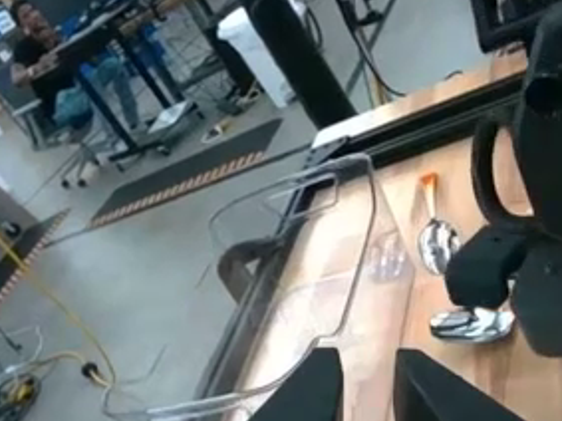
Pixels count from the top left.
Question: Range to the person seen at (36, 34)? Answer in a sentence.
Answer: The depth is 4.55 m.

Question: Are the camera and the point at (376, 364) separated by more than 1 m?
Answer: nope

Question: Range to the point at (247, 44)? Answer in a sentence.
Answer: That's 3.83 m.

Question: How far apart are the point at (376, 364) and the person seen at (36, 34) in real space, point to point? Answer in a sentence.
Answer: It comes to 4.61 m.

